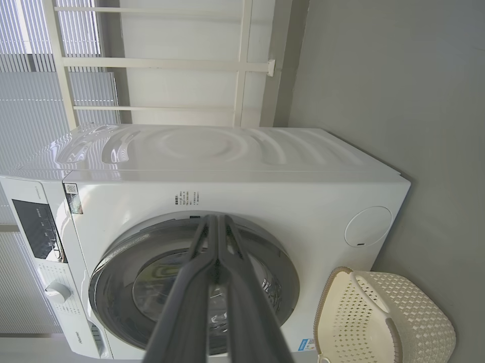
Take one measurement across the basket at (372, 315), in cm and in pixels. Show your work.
True size ≈ 27.3 cm
Edge pixels: (316, 315), (444, 315)
Size in the image = 444 - 316 = 128 px
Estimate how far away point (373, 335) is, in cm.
60.6
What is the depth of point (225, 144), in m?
0.611
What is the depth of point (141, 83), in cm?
107.0
